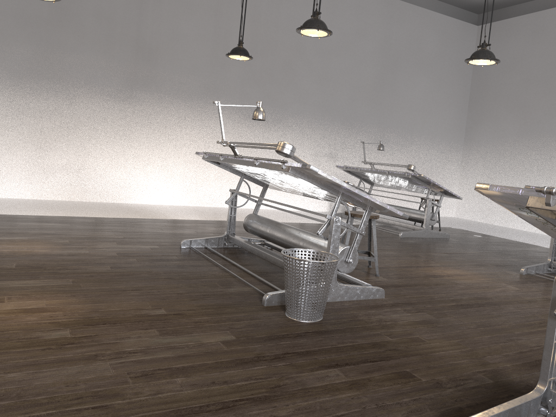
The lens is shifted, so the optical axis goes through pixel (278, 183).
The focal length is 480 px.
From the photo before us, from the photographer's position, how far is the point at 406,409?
6.19 feet

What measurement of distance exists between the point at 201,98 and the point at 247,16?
164 centimetres

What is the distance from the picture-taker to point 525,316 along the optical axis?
3.38m

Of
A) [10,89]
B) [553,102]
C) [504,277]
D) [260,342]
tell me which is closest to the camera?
[260,342]

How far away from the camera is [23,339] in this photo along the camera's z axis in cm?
217

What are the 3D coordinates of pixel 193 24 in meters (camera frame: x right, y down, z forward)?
(-1.36, -2.55, 7.74)

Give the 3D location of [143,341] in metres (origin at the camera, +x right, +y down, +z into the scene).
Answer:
(-0.64, 0.75, 2.28)

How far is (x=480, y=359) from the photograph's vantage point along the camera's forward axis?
249cm

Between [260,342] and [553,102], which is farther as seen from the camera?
[553,102]

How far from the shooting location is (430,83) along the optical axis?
1032 cm

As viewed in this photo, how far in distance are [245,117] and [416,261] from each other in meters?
4.31

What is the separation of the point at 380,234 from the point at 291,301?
4.26 metres

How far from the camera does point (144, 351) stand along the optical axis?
2.17 meters

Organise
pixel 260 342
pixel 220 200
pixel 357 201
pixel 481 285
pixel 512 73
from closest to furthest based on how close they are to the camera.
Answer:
pixel 260 342 < pixel 357 201 < pixel 481 285 < pixel 220 200 < pixel 512 73

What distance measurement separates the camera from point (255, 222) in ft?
14.8

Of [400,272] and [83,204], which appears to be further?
[83,204]

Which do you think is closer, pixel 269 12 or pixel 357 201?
pixel 357 201

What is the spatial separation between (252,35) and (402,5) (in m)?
3.48

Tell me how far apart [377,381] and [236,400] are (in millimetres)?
660

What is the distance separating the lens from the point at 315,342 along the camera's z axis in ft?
8.16

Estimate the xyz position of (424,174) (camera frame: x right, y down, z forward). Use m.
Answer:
(3.19, -0.20, 10.48)

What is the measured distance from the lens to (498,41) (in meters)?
10.4

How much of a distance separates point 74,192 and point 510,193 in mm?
6634
